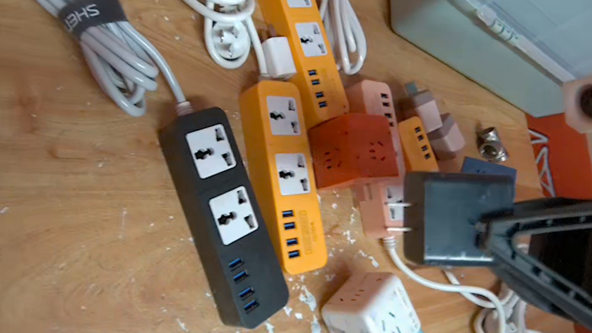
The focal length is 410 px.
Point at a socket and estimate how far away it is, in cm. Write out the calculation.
Pixel: (223, 215)
Endpoints: (189, 114), (261, 323)
Size in the image = √((261 − 189)² + (323 − 114)²) = 221 px
True size ≈ 15.6 cm
Depth = focal length × true size ÷ size in the image = 410 × 15.6 ÷ 221 = 28.9 cm
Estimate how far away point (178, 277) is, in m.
0.306
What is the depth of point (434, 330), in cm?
45.3
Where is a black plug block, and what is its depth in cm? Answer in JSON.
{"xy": [454, 217], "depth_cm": 21.7}
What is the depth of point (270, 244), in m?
0.322
